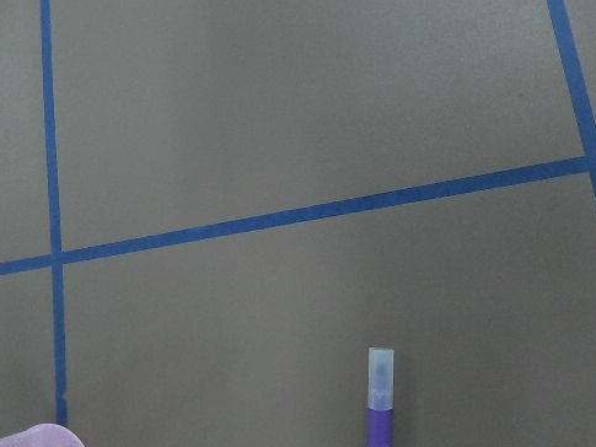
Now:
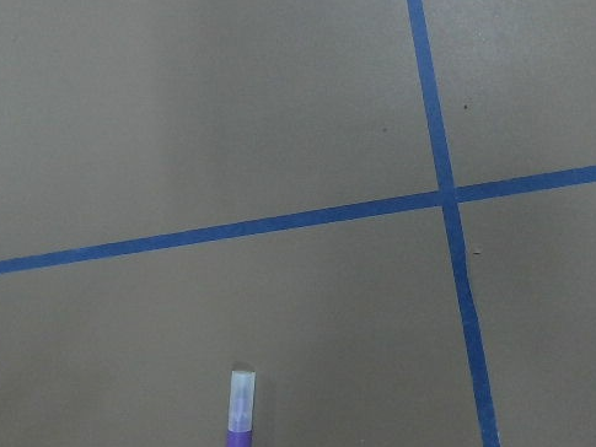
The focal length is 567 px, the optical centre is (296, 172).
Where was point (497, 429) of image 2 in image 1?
out of view
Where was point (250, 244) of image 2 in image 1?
[379, 218]
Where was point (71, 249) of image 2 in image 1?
[190, 229]
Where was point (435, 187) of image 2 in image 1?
[581, 152]
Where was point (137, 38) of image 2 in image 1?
[247, 14]
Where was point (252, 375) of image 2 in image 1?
[391, 352]
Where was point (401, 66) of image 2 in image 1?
[535, 28]
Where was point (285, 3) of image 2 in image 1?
out of view
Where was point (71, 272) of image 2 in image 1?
[191, 251]
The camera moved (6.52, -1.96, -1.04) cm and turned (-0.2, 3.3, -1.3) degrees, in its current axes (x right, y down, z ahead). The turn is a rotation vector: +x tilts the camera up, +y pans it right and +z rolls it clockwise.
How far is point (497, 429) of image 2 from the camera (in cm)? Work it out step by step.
In image 1: out of view, so can't triangulate
Estimated depth ≈ 33.9 cm
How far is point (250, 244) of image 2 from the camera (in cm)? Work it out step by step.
In image 1: (379, 218)
Lens distortion: small
Without the rotation = (379, 218) rotated by (0.2, -3.3, 1.3) degrees = (345, 217)
Disparity in x = 345 - 250 = 95 px
Pixels from centre = 345 - 296 = 49 px
Depth = (focal length × move right - pixels from centre × move ahead) / disparity = (567 × 6.52 - 49 × (-1.04)) / 95 = (3696.84 - (-50.96)) / 95 = 3747.8 / 95 = 39.5 cm
